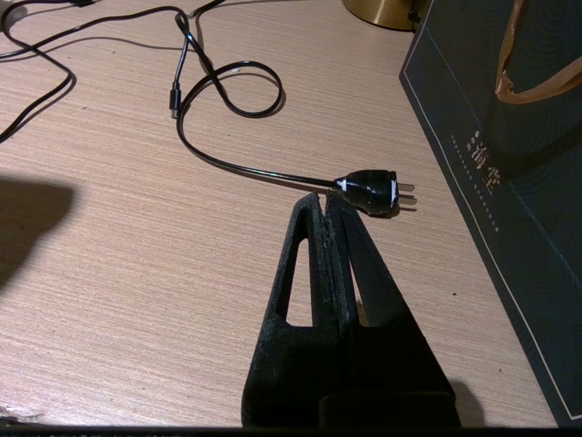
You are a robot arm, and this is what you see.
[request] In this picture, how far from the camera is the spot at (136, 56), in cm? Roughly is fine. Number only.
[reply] 36
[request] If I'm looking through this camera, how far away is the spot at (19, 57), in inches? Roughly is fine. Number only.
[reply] 14
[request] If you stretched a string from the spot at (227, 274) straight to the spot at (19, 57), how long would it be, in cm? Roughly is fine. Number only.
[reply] 29
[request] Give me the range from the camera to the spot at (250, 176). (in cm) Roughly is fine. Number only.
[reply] 29
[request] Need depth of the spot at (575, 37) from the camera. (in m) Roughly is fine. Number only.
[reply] 0.19
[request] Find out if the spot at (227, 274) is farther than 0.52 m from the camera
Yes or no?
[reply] No.
